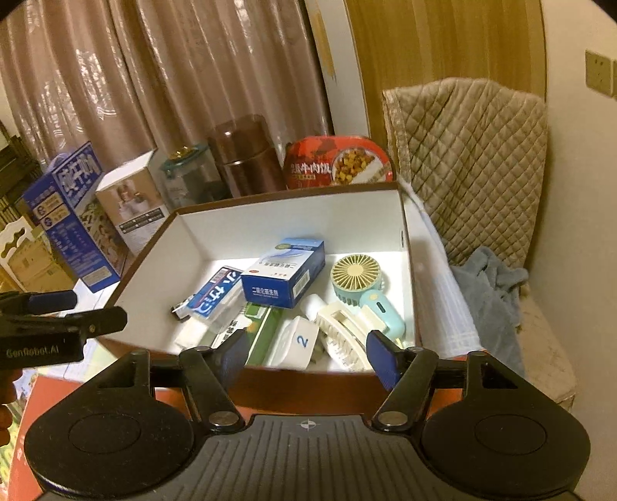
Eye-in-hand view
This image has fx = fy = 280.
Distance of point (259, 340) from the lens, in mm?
325 millimeters.
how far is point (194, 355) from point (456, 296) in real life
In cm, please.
My estimate is 33.5 centimeters.
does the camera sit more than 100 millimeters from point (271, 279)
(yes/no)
yes
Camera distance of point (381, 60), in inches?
Close to 17.3 inches.
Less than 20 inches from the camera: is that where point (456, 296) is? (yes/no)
yes
